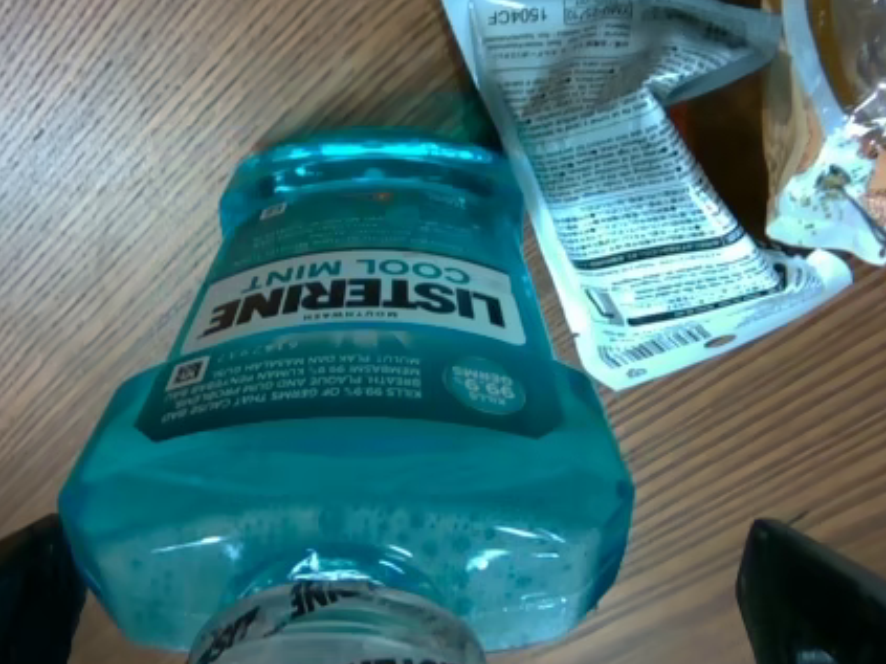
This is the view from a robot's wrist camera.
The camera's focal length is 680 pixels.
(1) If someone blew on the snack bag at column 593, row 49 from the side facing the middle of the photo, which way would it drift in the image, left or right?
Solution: Right
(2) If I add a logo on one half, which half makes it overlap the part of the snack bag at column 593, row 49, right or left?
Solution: Right
